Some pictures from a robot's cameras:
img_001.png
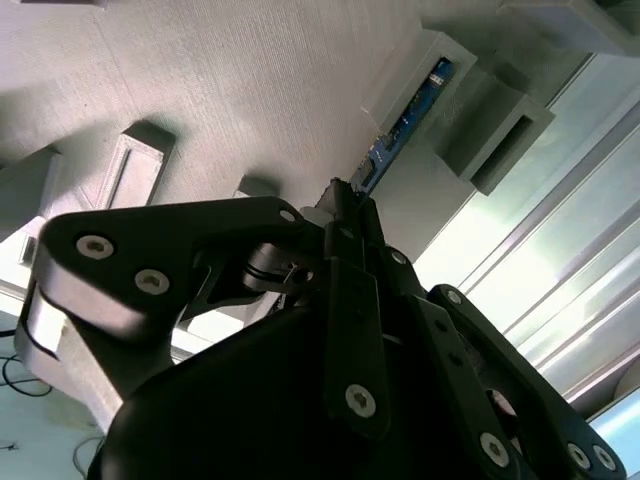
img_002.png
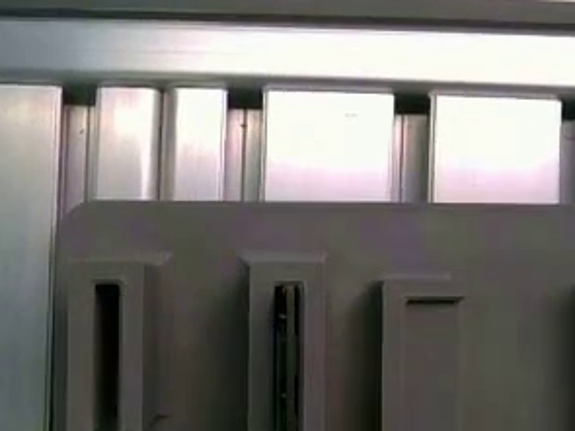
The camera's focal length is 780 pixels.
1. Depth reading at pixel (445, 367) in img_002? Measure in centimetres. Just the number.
16.8
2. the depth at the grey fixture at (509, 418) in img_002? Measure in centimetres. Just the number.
17.7
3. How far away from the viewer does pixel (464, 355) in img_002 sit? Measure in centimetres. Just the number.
17.7
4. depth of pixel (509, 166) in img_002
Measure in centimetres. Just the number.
18.9
